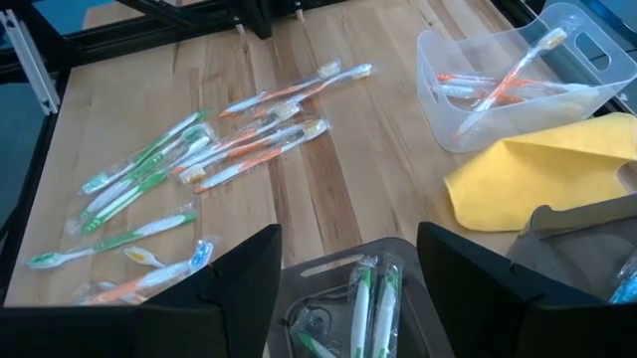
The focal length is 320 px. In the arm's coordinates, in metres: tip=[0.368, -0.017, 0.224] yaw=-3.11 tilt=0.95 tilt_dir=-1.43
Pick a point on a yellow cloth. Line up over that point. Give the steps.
Yellow cloth: at (551, 167)
Going straight down, the gripper lands at: (371, 322)
Error right in the image ≈ 0.205 m
Error up in the image ≈ 0.160 m
Image right, in the arm's axes = (cos(yaw), sin(yaw)) = (cos(-3.11), sin(-3.11)) = (-1.000, -0.032)
Image up, in the arm's axes = (-sin(yaw), cos(yaw)) = (0.032, -1.000)
Move = error right * image right + error up * image up = 0.205 * (-1.000, -0.032) + 0.160 * (0.032, -1.000) = (-0.200, -0.167) m
New position = tip + move = (0.368, -0.017) + (-0.200, -0.167) = (0.168, -0.184) m
Distance to move = sqrt((-0.200)^2 + (-0.167)^2) = 0.261 m
Lined up already (within 0.02 m)? 0.261 >= 0.02, so no
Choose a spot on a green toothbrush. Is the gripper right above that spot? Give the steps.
Green toothbrush: at (113, 173)
Going straight down, the gripper lands at: (371, 322)
Error right in the image ≈ -0.326 m
Error up in the image ≈ 0.193 m
Image right, in the arm's axes = (cos(yaw), sin(yaw)) = (cos(-3.11), sin(-3.11)) = (-1.000, -0.032)
Image up, in the arm's axes = (-sin(yaw), cos(yaw)) = (0.032, -1.000)
Move = error right * image right + error up * image up = -0.326 * (-1.000, -0.032) + 0.193 * (0.032, -1.000) = (0.332, -0.183) m
New position = tip + move = (0.368, -0.017) + (0.332, -0.183) = (0.700, -0.200) m
Distance to move = sqrt(0.332^2 + (-0.183)^2) = 0.379 m
Lined up (within 0.02 m)? 0.379 >= 0.02, so no
